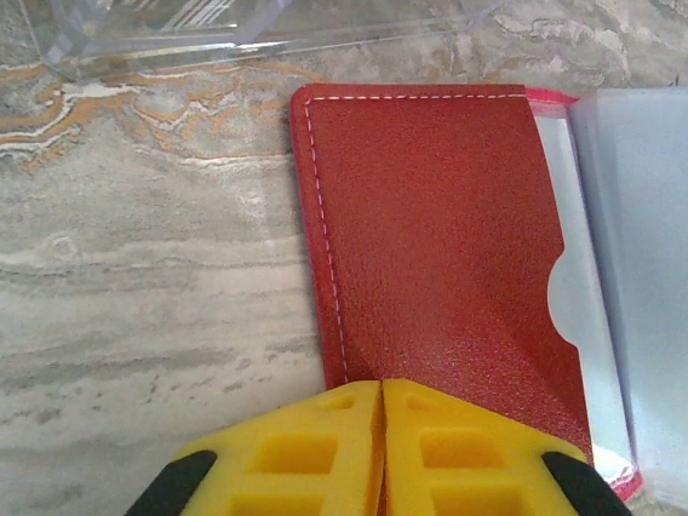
- After a 40mm push forward along its pointing axis, is the end effector still shy of the card holder @ <437, 262>? Answer yes or no.
- No.
- Sideways, where's the card holder @ <437, 262> compared to the fingertips? Use mm.
- Right 13mm.
